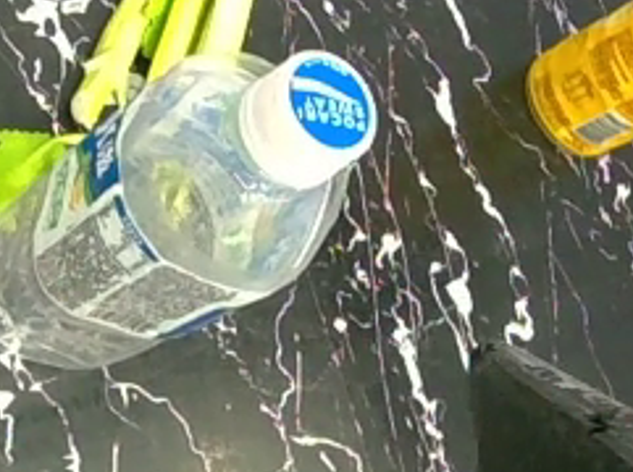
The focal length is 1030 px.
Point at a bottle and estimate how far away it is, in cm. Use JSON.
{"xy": [200, 197], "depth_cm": 26.6}
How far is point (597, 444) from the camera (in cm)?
10.4
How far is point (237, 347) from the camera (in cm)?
45.3
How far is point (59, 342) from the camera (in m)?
0.366
